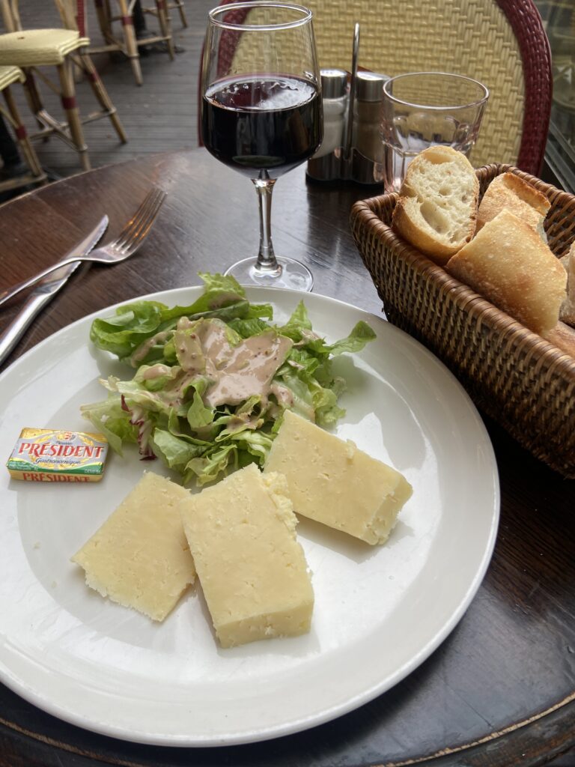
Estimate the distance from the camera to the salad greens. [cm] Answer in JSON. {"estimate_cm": 52.2}
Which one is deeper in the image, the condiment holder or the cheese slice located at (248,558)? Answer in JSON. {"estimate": "condiment holder"}
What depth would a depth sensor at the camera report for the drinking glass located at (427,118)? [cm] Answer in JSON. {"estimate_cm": 64.9}
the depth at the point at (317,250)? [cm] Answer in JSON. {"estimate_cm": 66.5}
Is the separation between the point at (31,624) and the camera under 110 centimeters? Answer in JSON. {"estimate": true}
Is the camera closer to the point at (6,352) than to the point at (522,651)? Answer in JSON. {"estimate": false}
